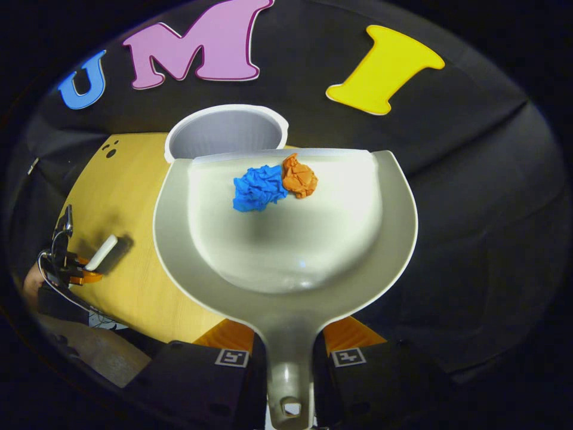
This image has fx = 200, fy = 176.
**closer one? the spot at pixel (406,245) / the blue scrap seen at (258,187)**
That's the spot at pixel (406,245).

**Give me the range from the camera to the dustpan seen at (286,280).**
Approximately 14.5 cm.

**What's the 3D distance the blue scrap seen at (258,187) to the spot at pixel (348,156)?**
I get 9.1 cm.

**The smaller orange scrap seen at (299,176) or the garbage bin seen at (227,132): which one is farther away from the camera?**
That's the garbage bin.

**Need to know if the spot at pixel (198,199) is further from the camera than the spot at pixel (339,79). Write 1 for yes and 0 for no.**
0

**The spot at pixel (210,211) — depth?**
Somewhere near 16.8 cm.

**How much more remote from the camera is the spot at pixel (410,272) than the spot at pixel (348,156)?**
Looks like 36.1 cm.

